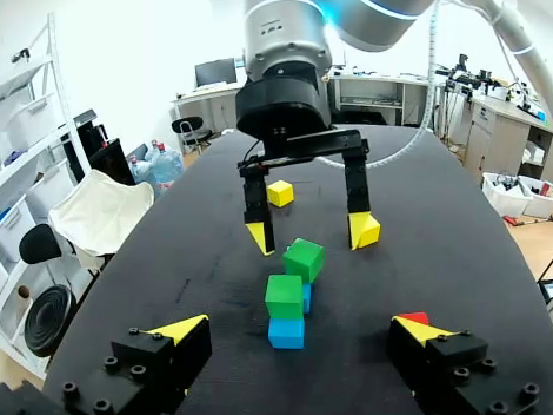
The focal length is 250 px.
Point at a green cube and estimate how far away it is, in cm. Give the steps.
Location: (285, 288)
Opposite edges: (284, 275), (284, 318)
Span in the image = 318 − 275 = 43 px
Actual span ≈ 4.0 cm
Depth = focal length × actual span ÷ span in the image = 250 × 4.0 ÷ 43 = 23.3 cm
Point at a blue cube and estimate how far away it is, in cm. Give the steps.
Location: (285, 333)
Opposite edges: (268, 333), (304, 333)
Span in the image = 304 − 268 = 36 px
Actual span ≈ 3.2 cm
Depth = focal length × actual span ÷ span in the image = 250 × 3.2 ÷ 36 = 22.2 cm
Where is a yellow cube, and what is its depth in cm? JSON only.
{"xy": [280, 191], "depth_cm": 39.4}
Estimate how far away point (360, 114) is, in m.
2.48
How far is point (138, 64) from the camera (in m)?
1.74
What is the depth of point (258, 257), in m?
0.33
